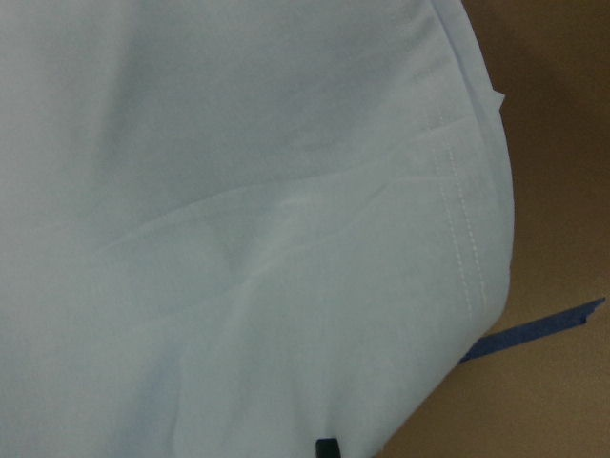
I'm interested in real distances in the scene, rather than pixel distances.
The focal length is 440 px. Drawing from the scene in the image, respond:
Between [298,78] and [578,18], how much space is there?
0.141 m

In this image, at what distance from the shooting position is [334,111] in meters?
0.240

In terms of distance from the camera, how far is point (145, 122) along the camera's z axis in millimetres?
265

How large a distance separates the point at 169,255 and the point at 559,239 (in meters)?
0.217

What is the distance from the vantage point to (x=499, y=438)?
25.0cm

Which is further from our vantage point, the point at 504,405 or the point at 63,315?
the point at 63,315

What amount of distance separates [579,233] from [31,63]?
0.331 metres

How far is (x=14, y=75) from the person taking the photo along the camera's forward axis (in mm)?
275

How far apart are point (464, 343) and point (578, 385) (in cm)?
8.5

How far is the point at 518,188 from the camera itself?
230 millimetres

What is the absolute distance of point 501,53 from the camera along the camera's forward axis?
0.730 ft

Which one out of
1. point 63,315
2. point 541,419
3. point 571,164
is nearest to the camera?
point 571,164

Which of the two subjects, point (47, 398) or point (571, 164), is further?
point (47, 398)

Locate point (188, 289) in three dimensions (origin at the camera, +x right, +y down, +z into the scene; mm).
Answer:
(-71, 37, 264)

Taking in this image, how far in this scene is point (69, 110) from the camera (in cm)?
27.1

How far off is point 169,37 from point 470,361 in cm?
25.1

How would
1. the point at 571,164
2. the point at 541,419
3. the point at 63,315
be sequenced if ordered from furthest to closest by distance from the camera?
the point at 63,315 → the point at 541,419 → the point at 571,164

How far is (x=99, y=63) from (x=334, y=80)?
0.142 meters

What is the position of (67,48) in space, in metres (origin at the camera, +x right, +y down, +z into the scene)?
(-0.144, -0.108, 0.266)

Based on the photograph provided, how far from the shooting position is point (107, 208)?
0.274m

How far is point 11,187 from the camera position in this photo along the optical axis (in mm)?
284

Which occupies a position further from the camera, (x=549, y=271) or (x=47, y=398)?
(x=47, y=398)

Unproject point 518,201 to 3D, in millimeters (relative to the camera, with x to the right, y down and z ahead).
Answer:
(111, -14, 231)
